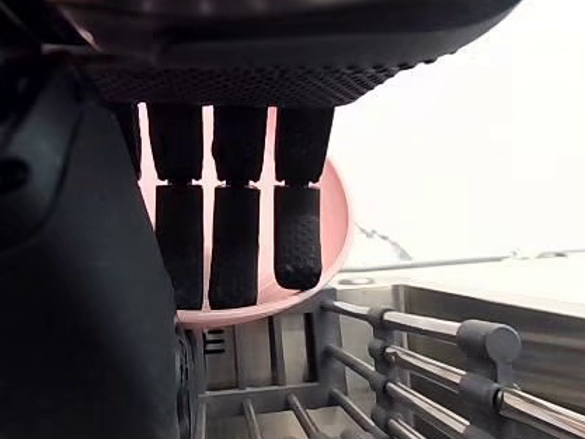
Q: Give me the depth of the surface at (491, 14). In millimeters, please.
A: Looks like 63 millimeters.
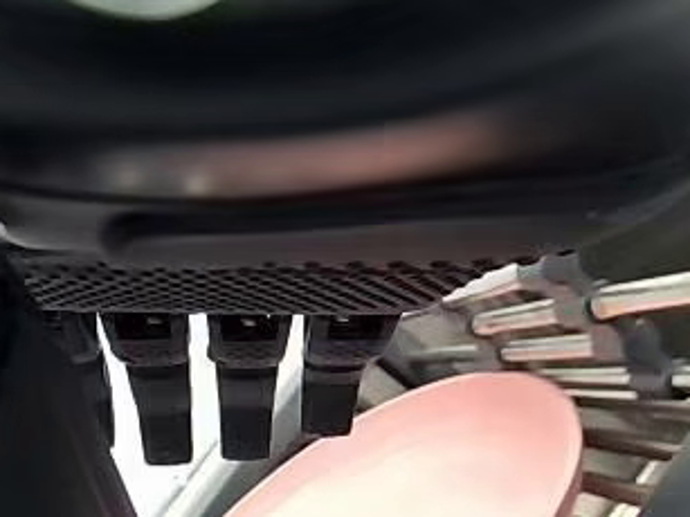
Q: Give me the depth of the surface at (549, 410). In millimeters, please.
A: Looks like 259 millimeters.
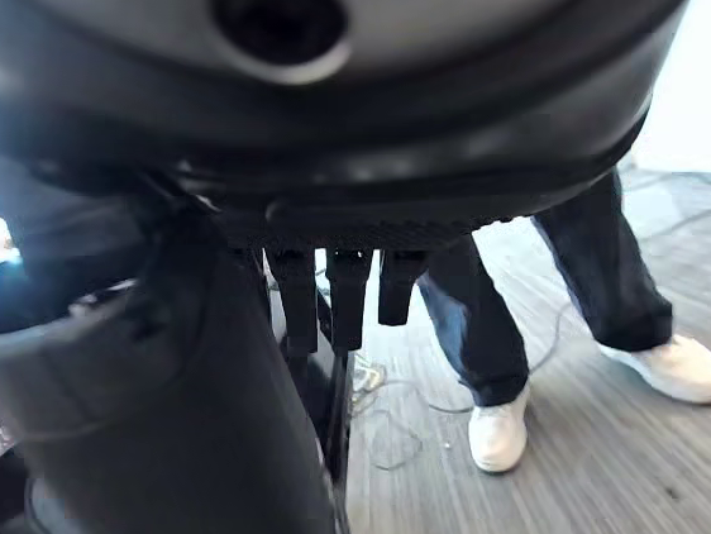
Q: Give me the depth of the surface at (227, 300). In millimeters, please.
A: Looks like 60 millimeters.
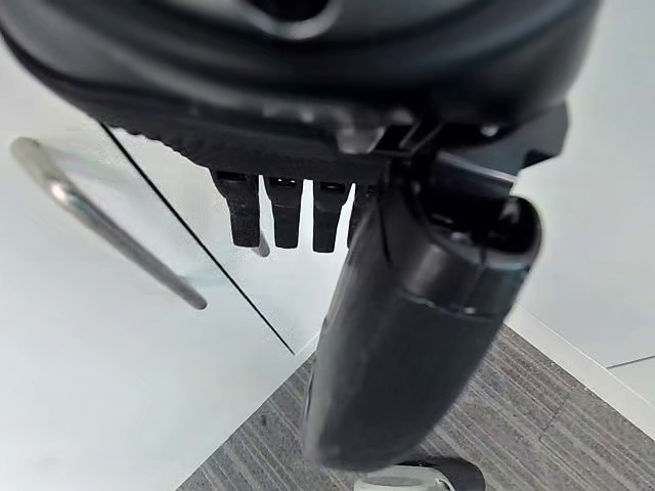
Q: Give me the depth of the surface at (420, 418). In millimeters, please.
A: Looks like 65 millimeters.
